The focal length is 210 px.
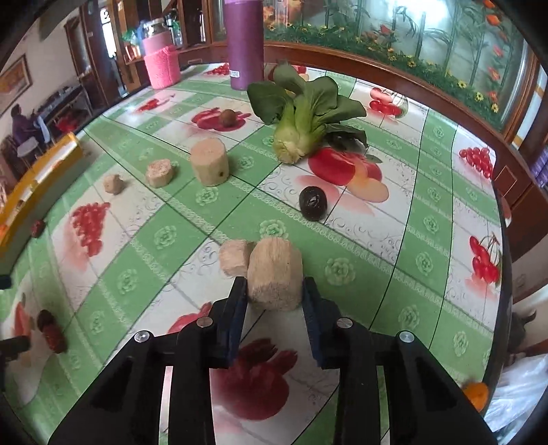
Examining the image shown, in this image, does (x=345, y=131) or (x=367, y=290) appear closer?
(x=367, y=290)

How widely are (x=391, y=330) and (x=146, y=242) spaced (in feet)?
0.657

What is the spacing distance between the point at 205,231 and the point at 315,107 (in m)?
0.158

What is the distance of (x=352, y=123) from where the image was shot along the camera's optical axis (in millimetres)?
253

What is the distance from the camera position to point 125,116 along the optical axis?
11.77 inches

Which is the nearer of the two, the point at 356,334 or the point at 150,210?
the point at 356,334

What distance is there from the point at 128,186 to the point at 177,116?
14.8cm

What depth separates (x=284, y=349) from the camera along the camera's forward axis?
0.375ft

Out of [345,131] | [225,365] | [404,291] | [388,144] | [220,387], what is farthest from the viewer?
[388,144]

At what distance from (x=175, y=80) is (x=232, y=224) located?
446 millimetres

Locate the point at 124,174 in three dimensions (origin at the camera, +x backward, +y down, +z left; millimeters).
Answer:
(-200, -65, 175)

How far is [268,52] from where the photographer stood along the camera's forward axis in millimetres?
854

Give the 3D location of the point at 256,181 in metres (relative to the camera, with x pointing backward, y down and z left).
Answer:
(-0.188, -0.043, 0.014)

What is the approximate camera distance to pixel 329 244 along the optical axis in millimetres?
154

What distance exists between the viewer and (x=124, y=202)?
176 millimetres

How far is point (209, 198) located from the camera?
0.579 feet

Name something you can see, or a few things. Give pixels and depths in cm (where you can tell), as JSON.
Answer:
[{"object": "smaller chunk", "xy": [235, 257], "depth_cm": 12.6}, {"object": "dark round fruit", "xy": [312, 203], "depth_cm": 15.3}, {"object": "pink-sleeved jar", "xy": [161, 67], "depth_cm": 31.7}, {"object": "purple bottle", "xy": [245, 45]}, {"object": "bok choy", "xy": [301, 116], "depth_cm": 18.2}]

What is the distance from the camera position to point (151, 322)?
0.392 feet
